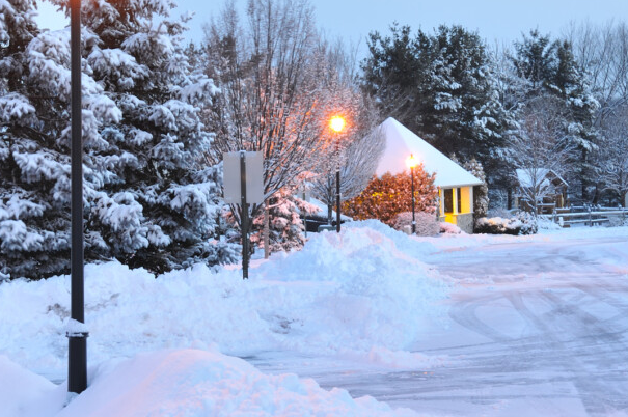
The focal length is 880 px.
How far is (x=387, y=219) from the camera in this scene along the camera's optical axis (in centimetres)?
4043

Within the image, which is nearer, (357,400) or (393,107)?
(357,400)

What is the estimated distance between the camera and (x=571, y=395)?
1002 cm

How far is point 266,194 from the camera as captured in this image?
24144 mm

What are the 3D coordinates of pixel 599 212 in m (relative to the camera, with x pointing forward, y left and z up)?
(51.78, -16.66, -0.18)

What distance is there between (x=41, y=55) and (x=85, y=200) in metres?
3.00

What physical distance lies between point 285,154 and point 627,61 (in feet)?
195

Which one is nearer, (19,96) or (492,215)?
(19,96)

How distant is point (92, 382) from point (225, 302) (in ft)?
22.6

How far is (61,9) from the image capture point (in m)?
18.5

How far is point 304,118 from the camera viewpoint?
25.1 meters

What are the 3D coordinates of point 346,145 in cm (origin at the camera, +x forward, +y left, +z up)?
(3386, -124, 244)

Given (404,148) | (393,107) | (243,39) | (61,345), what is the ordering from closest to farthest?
(61,345), (243,39), (404,148), (393,107)

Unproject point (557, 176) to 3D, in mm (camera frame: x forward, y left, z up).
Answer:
(54666, -15084, 1988)

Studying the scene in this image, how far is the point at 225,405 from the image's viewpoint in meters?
6.97

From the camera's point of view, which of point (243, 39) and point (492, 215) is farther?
point (492, 215)

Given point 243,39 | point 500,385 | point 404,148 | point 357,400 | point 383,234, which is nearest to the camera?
point 357,400

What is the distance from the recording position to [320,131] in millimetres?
26118

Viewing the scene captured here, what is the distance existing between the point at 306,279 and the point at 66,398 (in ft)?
38.7

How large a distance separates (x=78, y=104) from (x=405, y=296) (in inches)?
421

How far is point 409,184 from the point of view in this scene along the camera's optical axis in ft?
133

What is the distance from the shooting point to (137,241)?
59.9 ft

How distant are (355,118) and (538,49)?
108ft
